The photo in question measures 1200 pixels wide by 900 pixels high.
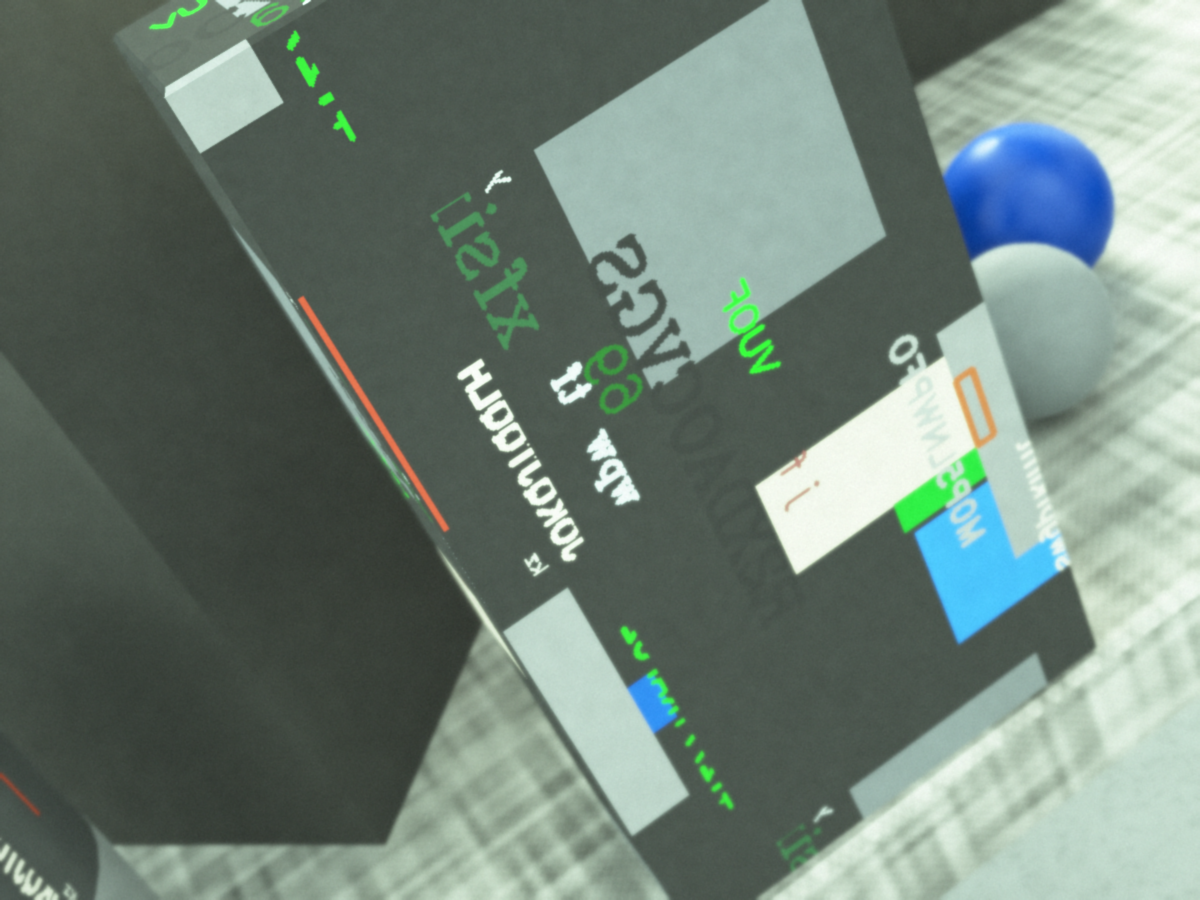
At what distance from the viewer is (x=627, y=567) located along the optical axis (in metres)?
0.254

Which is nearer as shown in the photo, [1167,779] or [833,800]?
[833,800]

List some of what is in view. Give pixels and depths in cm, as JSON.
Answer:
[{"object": "ball", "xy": [1032, 192], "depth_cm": 37.4}]

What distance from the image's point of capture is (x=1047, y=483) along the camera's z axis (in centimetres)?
35.2

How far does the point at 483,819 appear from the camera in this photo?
0.343m

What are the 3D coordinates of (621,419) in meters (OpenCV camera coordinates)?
(0.003, -0.005, 0.242)

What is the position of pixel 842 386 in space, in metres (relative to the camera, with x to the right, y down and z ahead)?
(0.039, -0.010, 0.257)

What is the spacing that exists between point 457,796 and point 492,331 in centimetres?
15.7

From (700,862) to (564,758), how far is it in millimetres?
66

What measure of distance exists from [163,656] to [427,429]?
122 mm

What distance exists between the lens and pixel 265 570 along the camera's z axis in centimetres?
32.5

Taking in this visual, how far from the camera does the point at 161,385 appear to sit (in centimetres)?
30.5

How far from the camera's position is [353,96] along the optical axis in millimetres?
204

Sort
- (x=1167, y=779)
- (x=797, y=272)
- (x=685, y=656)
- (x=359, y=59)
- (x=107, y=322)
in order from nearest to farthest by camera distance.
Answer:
1. (x=359, y=59)
2. (x=797, y=272)
3. (x=685, y=656)
4. (x=107, y=322)
5. (x=1167, y=779)

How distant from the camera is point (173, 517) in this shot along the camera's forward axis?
0.303 meters

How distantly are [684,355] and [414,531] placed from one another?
14.7cm

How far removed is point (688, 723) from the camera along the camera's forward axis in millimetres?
273

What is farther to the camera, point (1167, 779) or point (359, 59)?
point (1167, 779)
